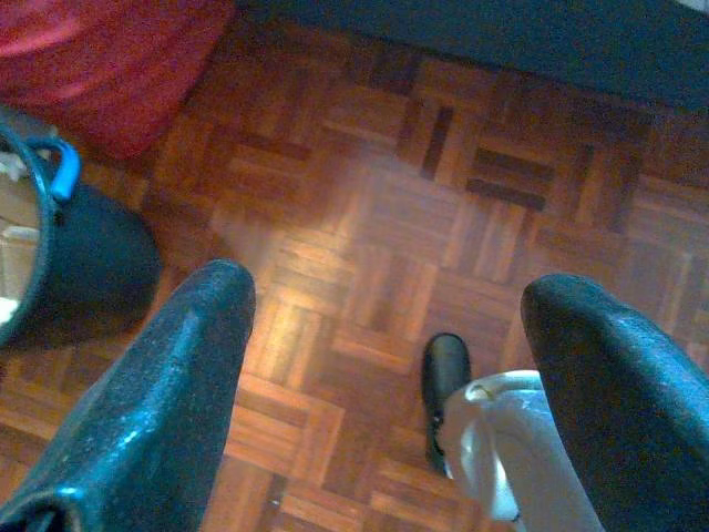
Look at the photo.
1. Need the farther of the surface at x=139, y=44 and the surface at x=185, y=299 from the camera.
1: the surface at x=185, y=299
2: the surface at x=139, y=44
2
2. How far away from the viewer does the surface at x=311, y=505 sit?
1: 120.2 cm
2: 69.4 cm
2
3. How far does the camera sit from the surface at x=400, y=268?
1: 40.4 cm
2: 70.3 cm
2
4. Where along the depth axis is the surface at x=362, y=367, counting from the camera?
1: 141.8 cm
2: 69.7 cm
2
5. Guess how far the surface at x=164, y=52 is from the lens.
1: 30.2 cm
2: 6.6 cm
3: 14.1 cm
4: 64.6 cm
4
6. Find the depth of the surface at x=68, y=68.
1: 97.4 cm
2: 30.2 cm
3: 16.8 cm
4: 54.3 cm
4
